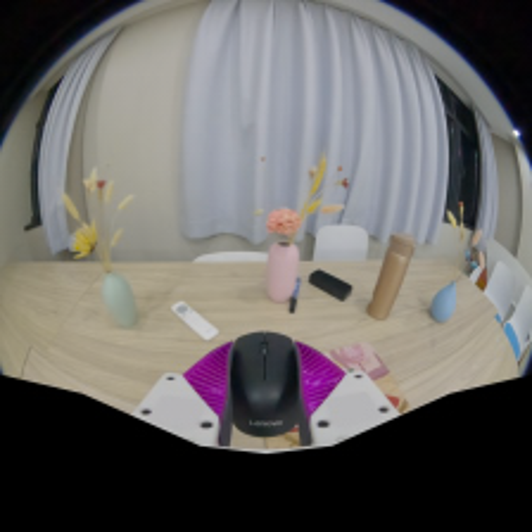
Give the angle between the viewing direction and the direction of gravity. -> about 61°
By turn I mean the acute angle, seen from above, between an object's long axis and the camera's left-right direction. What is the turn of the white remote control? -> about 39°
